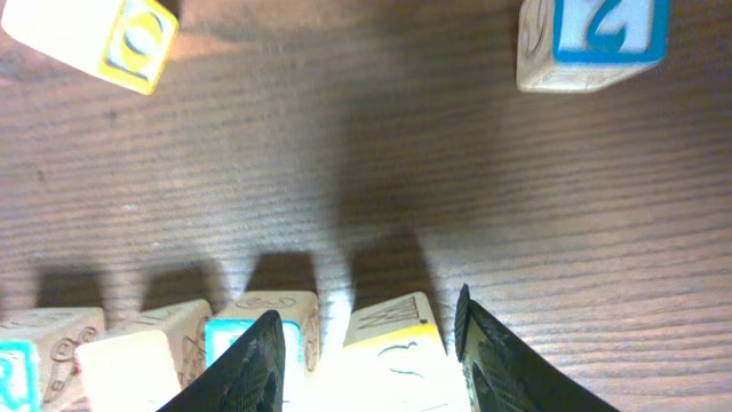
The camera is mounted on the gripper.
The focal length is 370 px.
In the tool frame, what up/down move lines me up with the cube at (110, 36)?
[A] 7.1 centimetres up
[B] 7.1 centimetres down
A
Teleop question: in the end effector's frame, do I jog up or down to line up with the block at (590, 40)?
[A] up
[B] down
A
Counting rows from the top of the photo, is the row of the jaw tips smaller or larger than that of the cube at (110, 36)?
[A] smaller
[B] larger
B
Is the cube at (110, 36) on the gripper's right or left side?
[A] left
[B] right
A
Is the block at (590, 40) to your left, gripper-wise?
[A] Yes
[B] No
B
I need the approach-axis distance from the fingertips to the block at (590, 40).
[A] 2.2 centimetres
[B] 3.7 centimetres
B
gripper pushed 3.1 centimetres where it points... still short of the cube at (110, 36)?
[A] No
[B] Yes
B
